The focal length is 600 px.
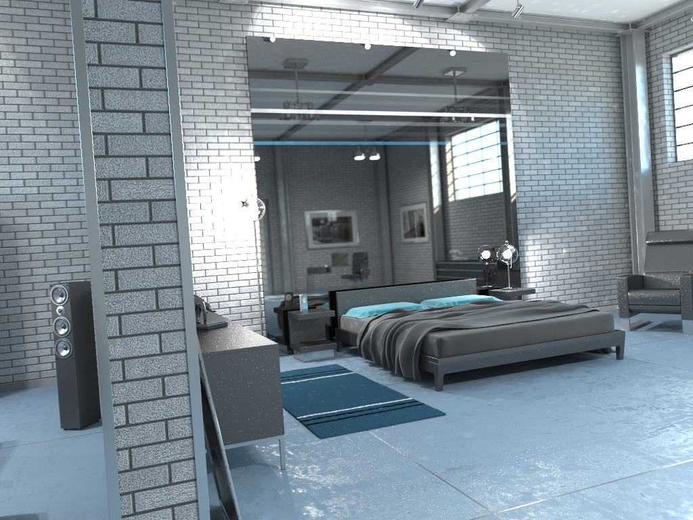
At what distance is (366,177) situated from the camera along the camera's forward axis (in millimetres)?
6982

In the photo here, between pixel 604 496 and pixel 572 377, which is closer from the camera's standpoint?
pixel 604 496

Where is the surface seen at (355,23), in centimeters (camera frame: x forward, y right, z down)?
(709, 11, -280)

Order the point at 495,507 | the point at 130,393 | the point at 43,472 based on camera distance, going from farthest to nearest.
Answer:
the point at 43,472
the point at 495,507
the point at 130,393

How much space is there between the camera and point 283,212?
6612mm

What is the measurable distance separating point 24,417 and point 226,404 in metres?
2.54

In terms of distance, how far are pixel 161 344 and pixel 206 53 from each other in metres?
5.21

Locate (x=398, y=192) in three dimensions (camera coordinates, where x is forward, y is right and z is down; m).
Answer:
(7.13, 0.62, -0.80)

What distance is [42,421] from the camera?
14.9ft

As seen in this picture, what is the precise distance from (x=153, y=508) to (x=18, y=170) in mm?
4889

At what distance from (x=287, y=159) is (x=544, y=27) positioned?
13.7ft

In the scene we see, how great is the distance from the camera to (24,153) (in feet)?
19.1

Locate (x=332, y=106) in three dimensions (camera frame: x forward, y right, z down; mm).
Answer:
(6826, -158, -1743)

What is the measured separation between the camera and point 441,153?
735 cm

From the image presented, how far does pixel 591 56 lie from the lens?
8418mm

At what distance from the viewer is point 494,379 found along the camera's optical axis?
493cm

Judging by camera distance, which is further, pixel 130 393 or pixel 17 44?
pixel 17 44

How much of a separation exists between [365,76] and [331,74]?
0.42 metres

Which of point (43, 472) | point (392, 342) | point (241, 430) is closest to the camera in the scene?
point (241, 430)

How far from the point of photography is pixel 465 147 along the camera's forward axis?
7.48 meters

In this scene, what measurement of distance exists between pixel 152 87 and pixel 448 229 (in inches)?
226

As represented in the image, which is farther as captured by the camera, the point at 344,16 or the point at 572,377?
the point at 344,16

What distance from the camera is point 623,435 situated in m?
3.42
